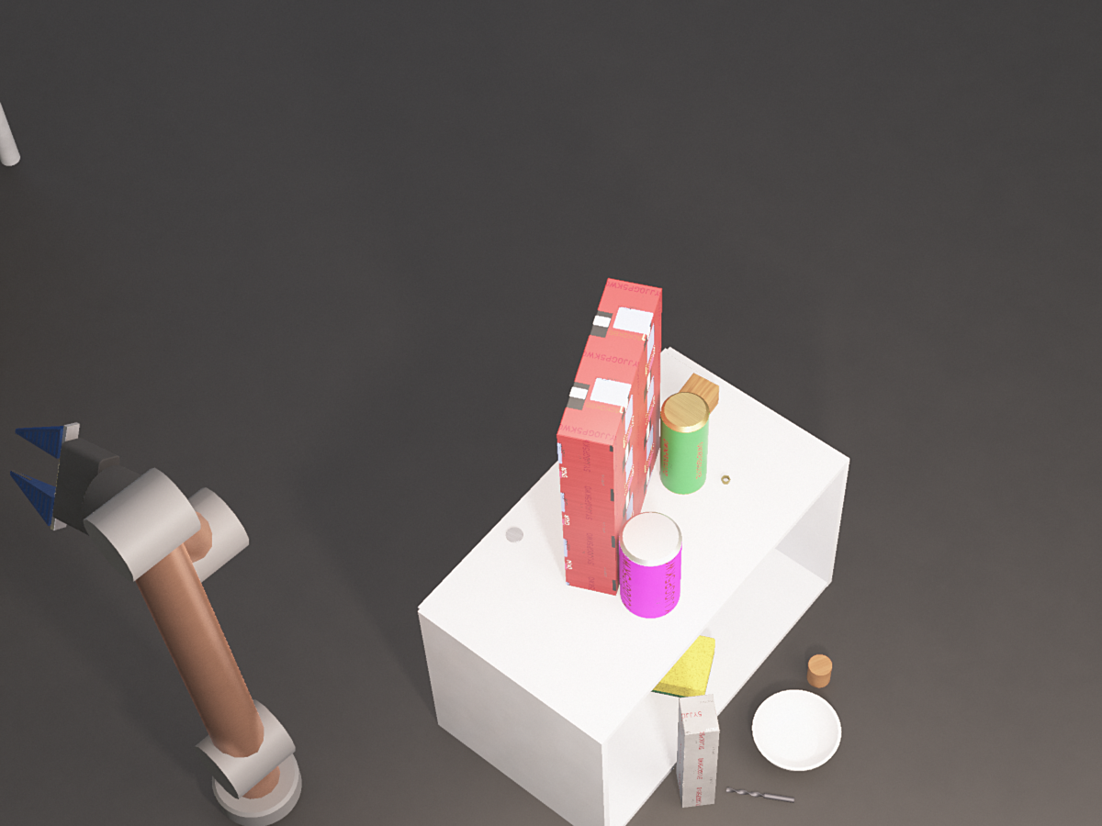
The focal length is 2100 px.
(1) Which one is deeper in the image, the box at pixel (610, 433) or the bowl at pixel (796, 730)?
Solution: bowl
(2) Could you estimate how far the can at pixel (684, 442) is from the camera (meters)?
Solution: 2.26
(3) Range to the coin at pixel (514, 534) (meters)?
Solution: 2.33
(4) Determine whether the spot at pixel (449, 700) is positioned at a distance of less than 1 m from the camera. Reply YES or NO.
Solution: NO
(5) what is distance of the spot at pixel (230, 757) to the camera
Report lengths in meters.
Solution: 2.34
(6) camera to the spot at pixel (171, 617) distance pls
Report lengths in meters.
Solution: 2.13
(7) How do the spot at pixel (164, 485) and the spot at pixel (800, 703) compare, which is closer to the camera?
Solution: spot at pixel (164, 485)
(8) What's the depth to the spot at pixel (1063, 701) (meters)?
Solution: 2.50
